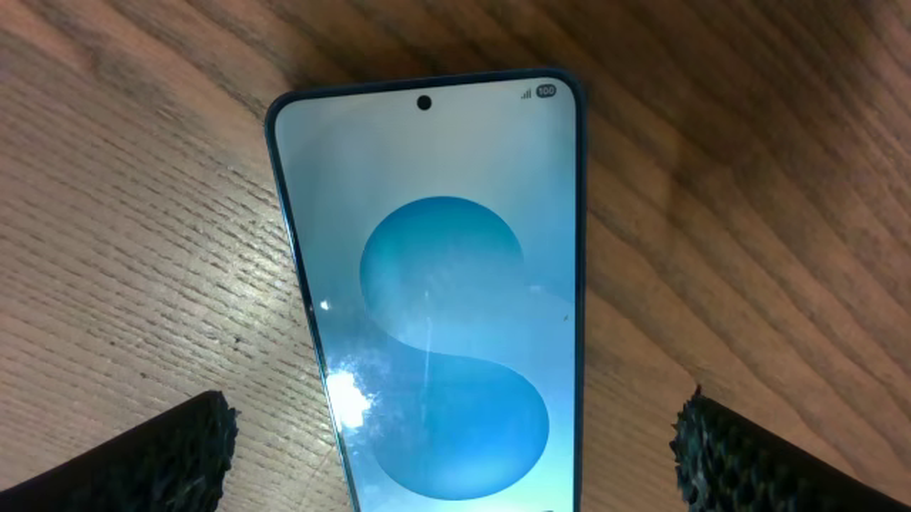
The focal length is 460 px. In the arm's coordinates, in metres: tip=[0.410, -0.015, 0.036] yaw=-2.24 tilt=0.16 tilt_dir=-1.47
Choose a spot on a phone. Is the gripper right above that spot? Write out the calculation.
Phone: at (434, 270)
Going straight down, the gripper lands at: (440, 330)
Gap right in the image: about -0.001 m
Gap up in the image: about 0.018 m
Image right, in the arm's axes = (cos(yaw), sin(yaw)) = (cos(-2.24), sin(-2.24)) = (-0.620, -0.784)
Image up, in the arm's axes = (-sin(yaw), cos(yaw)) = (0.784, -0.620)
Move = gap right * image right + gap up * image up = -0.001 * (-0.620, -0.784) + 0.018 * (0.784, -0.620) = (0.015, -0.010) m
Target = tip + move = (0.410, -0.015) + (0.015, -0.010) = (0.425, -0.025) m
Length of the move = sqrt(0.015^2 + (-0.010)^2) = 0.018 m
Lined up (within 0.02 m)? 0.018 < 0.02, so yes
